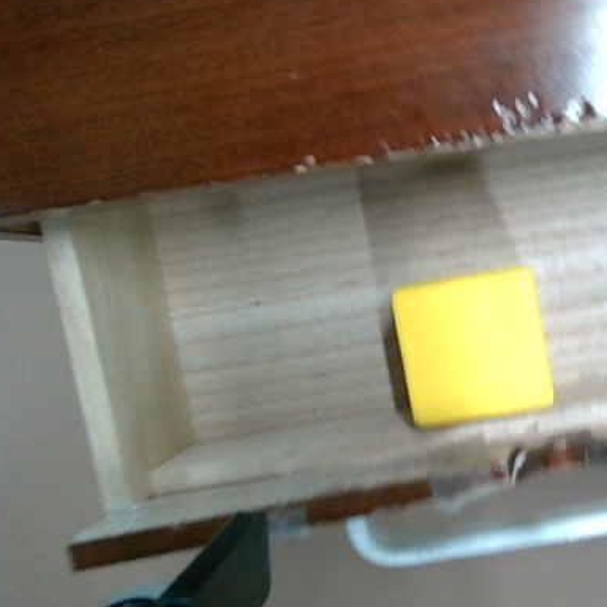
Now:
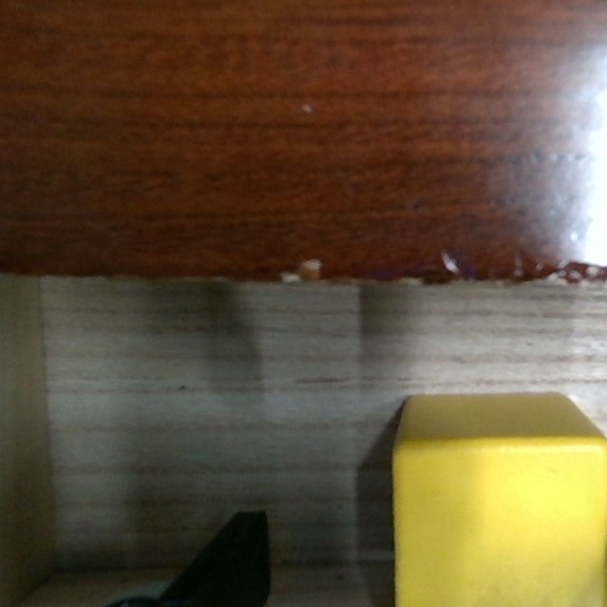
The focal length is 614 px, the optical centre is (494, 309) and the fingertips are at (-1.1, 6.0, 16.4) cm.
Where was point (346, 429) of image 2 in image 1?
[371, 315]
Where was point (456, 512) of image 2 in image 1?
[438, 328]
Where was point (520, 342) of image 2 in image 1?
[483, 233]
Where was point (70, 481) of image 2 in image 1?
[195, 378]
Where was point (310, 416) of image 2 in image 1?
[345, 310]
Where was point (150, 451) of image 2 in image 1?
[243, 350]
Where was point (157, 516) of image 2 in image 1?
[254, 395]
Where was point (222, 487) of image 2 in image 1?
[294, 368]
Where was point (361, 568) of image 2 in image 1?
[397, 410]
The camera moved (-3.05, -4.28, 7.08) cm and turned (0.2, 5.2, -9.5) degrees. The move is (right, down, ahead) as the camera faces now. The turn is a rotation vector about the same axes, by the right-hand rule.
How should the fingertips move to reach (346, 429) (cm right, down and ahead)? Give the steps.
In image 1: (371, 315)
Lens distortion: small
With the camera's turn undone = (371, 315) rotated by (-0.2, -5.2, 9.5) degrees = (313, 292)
Parallax in y = 292 - 429 = -137 px
Pixels from centre = 292 - 309 = -17 px
Depth = (focal length * move down - pixels from centre * move ahead) / parallax = (614 * (-4.28) - (-17) * 7.08) / (-137) = (-2627.92 - (-120.36)) / (-137) = -2507.56 / (-137) = 18.3 cm
Right of the camera = (x - centre x) * depth / focal length = (346 - 494) * 18.3 / 614 = -4.4 cm
Down from the camera = (y - centre y) * depth / focal length = (429 - 309) * 18.3 / 614 = 3.6 cm
Offset = (right, down, depth) - fingertips = (-4.4, 3.6, 18.3) - (-1.1, 6.0, 16.4) = (-3.3, -2.4, 1.9) cm
Is that point where the fingertips would close? no
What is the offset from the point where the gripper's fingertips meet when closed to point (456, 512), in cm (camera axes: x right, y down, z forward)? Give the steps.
In image 1: (438, 328)
Lens distortion: small
With the camera's turn undone = (438, 328) rotated by (-0.2, -5.2, 9.5) degrees = (379, 316)
Parallax in y = 316 - 512 = -196 px
Pixels from centre = 316 - 309 = 7 px
Depth = (focal length * move down - pixels from centre * move ahead) / parallax = (614 * (-4.28) - 7 * 7.08) / (-196) = (-2627.92 - 49.56) / (-196) = -2677.48 / (-196) = 13.7 cm
Right of the camera = (x - centre x) * depth / focal length = (456 - 494) * 13.7 / 614 = -0.8 cm
Down from the camera = (y - centre y) * depth / focal length = (512 - 309) * 13.7 / 614 = 4.5 cm
Offset = (right, down, depth) - fingertips = (-0.8, 4.5, 13.7) - (-1.1, 6.0, 16.4) = (0.3, -1.5, -2.7) cm
Is that point where the fingertips would close? maybe
